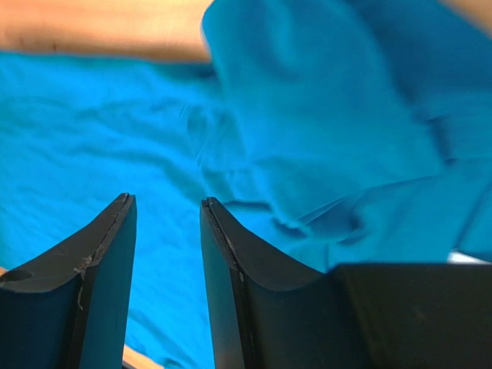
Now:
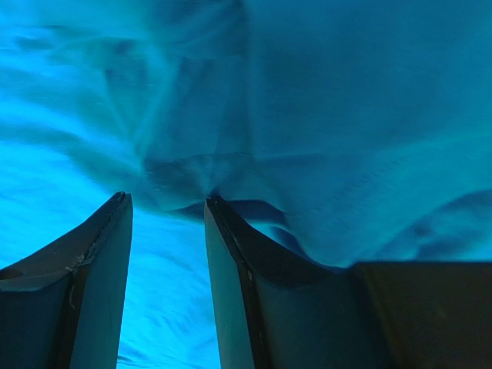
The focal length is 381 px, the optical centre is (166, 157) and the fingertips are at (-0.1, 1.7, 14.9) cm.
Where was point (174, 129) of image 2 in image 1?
[217, 153]
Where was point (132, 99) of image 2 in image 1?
[198, 136]
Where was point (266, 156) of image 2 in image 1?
[249, 161]
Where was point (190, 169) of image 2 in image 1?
[226, 178]
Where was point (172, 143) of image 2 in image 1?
[217, 161]
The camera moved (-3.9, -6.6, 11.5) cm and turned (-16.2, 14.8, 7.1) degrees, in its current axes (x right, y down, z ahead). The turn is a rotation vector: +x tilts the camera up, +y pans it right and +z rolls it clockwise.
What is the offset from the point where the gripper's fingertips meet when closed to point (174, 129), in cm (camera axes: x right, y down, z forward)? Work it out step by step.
Match in image 1: (217, 153)
Lens distortion: small
Without the rotation = (217, 153) rotated by (16.2, -14.8, -7.1) degrees = (110, 41)
Parallax in y = 41 − 129 = -88 px
Pixels from centre = 41 − 157 = -116 px
Depth = (focal length × move down − pixels from centre × move ahead) ÷ parallax = (381 × (-6.6) − (-116) × 11.5) ÷ (-88) = (-2514.6 − (-1334)) ÷ (-88) = -1180.6 ÷ (-88) = 13.4 cm
Right of the camera = (x − centre x) × depth ÷ focal length = (174 − 166) × 13.4 ÷ 381 = 0.3 cm
Down from the camera = (y − centre y) × depth ÷ focal length = (129 − 157) × 13.4 ÷ 381 = -1.0 cm
Offset = (right, down, depth) − fingertips = (0.3, -1.0, 13.4) − (-0.1, 1.7, 14.9) = (0.4, -2.7, -1.5) cm
Would closing now pinch that exact spot? no
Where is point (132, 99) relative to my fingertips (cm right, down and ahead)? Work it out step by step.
Match in image 1: (198, 136)
Lens distortion: small
Without the rotation = (198, 136) rotated by (16.2, -14.8, -7.1) degrees = (87, 24)
Parallax in y = 24 − 99 = -75 px
Pixels from centre = 24 − 157 = -133 px
Depth = (focal length × move down − pixels from centre × move ahead) ÷ parallax = (381 × (-6.6) − (-133) × 11.5) ÷ (-75) = (-2514.6 − (-1529.5)) ÷ (-75) = -985.1 ÷ (-75) = 13.1 cm
Right of the camera = (x − centre x) × depth ÷ focal length = (132 − 166) × 13.1 ÷ 381 = -1.2 cm
Down from the camera = (y − centre y) × depth ÷ focal length = (99 − 157) × 13.1 ÷ 381 = -2.0 cm
Offset = (right, down, depth) − fingertips = (-1.2, -2.0, 13.1) − (-0.1, 1.7, 14.9) = (-1.1, -3.7, -1.8) cm
Would closing now pinch that exact spot? no
